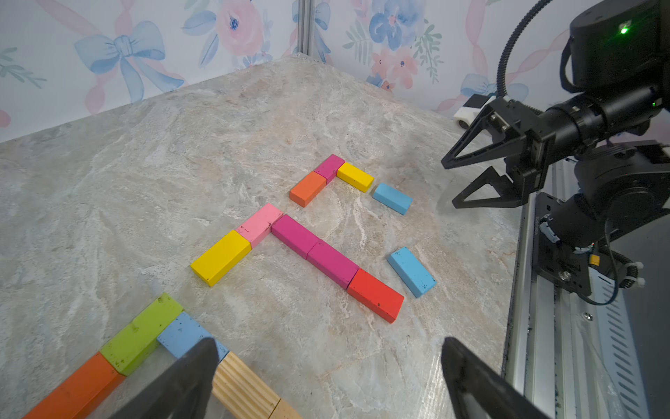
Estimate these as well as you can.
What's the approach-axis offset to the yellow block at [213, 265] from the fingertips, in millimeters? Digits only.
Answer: 146
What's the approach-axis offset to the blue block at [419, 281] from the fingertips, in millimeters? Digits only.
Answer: 158
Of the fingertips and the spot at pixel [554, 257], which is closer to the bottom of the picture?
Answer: the fingertips
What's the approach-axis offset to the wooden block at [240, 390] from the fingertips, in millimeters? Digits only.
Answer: 51
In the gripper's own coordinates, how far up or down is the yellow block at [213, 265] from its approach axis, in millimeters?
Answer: down 79
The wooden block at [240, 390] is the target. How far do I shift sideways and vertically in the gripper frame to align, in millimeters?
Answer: left 75 and down 127
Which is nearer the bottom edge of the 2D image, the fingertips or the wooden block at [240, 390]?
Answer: the wooden block at [240, 390]
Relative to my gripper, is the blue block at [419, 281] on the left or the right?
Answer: right
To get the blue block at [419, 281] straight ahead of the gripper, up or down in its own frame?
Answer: down
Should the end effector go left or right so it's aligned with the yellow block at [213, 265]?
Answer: left
